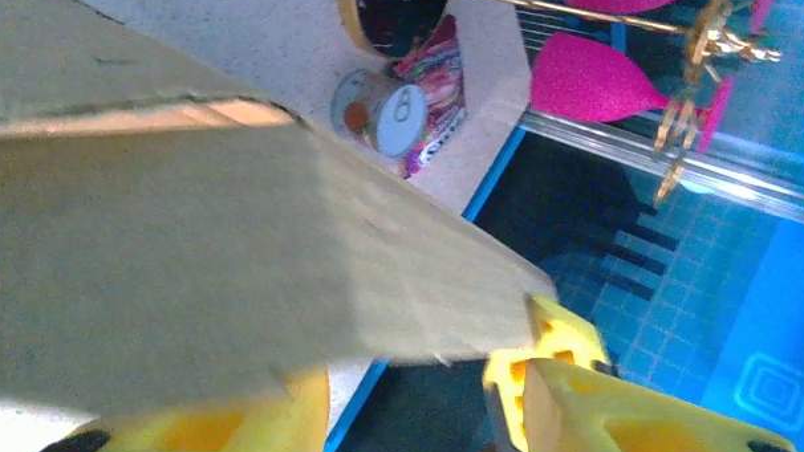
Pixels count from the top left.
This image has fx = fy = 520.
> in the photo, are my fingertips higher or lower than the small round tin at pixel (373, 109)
Lower.
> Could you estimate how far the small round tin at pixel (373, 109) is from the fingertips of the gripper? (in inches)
15.9 in.
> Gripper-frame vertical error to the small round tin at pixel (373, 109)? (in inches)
Down 2.9 in.
